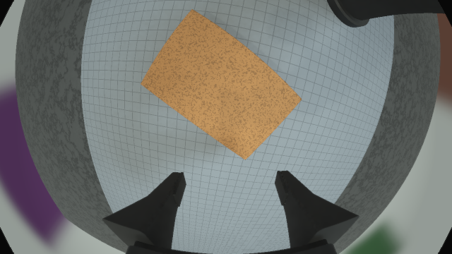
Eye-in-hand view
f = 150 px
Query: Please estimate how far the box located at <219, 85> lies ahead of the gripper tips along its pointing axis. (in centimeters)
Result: 8.2 centimeters.
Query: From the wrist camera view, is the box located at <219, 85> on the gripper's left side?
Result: Yes.
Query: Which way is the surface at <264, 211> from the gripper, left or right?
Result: Right.
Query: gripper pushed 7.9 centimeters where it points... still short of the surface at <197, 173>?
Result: Yes.
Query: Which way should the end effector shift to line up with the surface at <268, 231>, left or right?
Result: Right.
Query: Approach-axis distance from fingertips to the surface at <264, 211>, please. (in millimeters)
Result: 108 millimeters.
